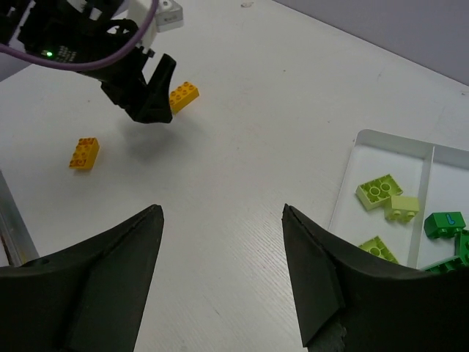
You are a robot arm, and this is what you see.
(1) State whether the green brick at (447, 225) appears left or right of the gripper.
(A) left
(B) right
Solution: B
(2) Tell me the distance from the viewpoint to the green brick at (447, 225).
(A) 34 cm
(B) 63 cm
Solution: A
